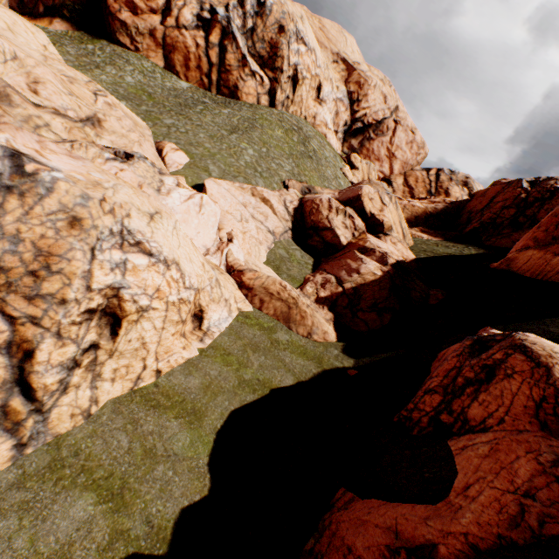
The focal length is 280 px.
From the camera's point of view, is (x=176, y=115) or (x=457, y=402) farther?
(x=176, y=115)

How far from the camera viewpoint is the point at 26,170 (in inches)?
312

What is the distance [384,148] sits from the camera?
212 feet

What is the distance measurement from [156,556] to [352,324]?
45.5ft

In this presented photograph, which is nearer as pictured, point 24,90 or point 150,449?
point 150,449

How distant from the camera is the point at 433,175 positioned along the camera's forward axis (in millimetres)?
66562

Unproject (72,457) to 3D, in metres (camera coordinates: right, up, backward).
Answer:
(-6.30, -5.42, -8.52)

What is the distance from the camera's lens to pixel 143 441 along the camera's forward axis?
9.42 m

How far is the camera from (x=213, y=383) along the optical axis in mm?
11883

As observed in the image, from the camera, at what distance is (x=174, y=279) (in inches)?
431

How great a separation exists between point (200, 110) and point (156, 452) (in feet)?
119

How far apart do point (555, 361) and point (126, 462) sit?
13080mm

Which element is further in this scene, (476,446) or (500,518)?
(476,446)

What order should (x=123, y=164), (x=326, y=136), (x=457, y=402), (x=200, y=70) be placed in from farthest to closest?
1. (x=326, y=136)
2. (x=200, y=70)
3. (x=123, y=164)
4. (x=457, y=402)

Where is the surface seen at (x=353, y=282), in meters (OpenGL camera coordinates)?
(5.17, -0.21, -19.59)

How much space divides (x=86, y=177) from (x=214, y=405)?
9455mm

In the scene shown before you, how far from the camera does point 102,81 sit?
29797 mm

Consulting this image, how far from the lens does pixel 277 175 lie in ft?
103

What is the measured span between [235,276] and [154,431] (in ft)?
31.0

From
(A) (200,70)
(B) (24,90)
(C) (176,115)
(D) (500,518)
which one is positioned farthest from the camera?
(A) (200,70)

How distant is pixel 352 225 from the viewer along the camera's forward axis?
25.3 metres

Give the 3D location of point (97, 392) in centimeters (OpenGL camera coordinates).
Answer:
(-621, -386, -953)

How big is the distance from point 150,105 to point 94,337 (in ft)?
101
